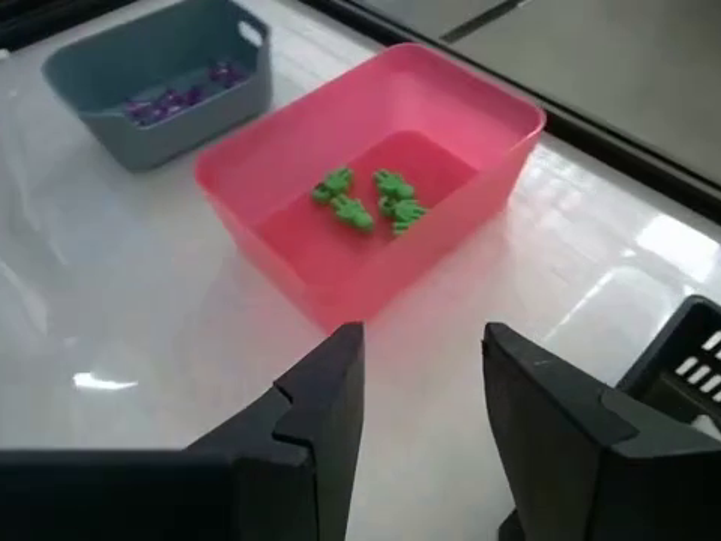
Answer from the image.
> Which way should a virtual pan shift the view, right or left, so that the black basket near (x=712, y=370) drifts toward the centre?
right
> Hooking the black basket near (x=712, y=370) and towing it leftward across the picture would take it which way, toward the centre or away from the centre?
toward the centre
